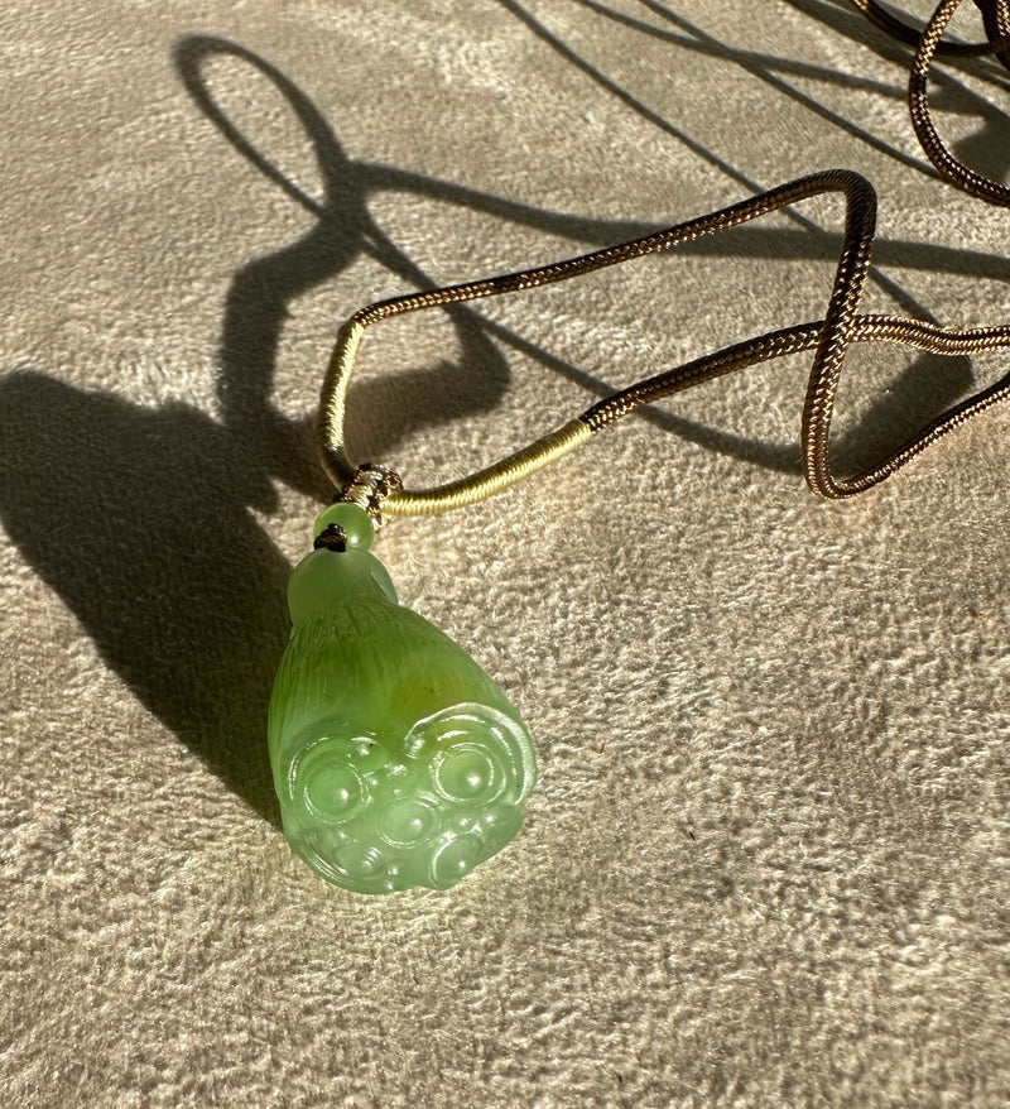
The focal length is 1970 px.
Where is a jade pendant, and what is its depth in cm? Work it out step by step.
Pixel: (386, 731)
Edge pixels: (318, 519), (439, 887)
Size in the image = sqrt((439 - 318)**2 + (887 - 519)**2) = 387 px
Physical size ~ 3.4 cm
Distance from the camera = focal length * physical size / size in the image = 1970 * 3.4 / 387 = 17.3 cm
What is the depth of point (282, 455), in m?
0.221
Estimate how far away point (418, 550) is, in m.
0.214
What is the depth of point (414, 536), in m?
0.215
